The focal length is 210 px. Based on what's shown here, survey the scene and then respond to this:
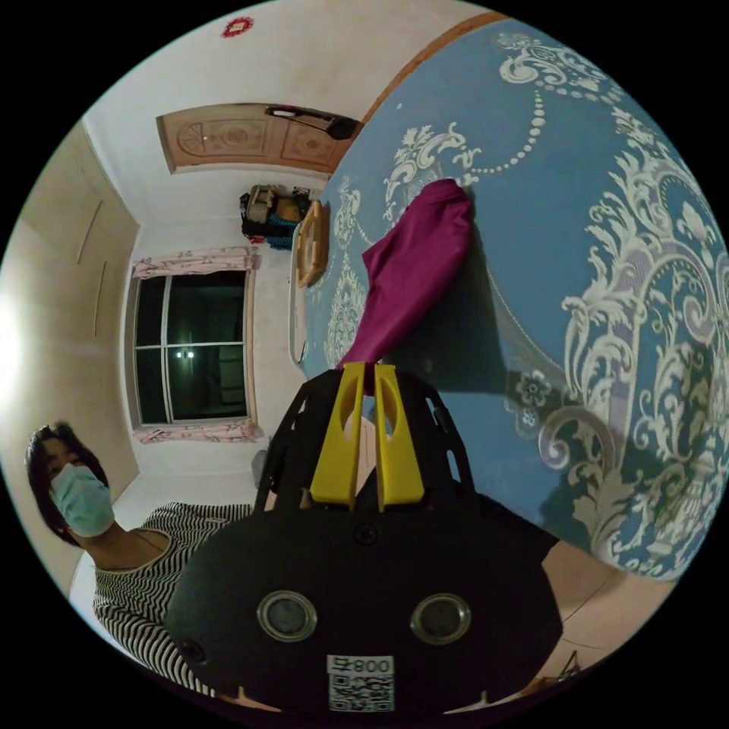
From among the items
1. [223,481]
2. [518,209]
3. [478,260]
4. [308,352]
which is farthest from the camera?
[223,481]

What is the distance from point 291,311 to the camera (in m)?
1.417

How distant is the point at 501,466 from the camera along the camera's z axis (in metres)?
0.267

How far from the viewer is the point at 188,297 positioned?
10.212ft

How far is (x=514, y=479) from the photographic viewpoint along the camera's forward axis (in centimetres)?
24.4

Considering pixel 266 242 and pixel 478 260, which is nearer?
pixel 478 260

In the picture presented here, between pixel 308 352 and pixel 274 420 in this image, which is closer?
pixel 308 352

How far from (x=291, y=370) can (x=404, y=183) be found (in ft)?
11.773

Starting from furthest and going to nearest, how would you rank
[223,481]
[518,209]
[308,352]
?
[223,481], [308,352], [518,209]

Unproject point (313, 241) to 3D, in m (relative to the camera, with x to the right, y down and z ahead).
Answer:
(-0.274, -0.666, 0.952)

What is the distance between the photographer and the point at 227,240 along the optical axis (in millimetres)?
3028

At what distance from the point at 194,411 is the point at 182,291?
7.649ft

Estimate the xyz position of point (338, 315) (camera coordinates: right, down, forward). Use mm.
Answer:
(-123, -242, 889)

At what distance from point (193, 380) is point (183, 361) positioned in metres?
0.418

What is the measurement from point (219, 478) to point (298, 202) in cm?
512.8

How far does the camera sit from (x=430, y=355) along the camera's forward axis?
0.402 meters

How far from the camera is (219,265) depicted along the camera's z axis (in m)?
3.019

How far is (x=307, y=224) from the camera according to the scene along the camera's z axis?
41.76 inches

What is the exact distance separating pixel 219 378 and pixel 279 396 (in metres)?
1.280

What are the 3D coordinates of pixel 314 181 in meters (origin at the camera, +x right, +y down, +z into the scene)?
(-0.834, -3.034, 2.553)

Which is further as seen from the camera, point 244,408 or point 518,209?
point 244,408

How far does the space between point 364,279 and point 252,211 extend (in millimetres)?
3337

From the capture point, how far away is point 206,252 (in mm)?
2845
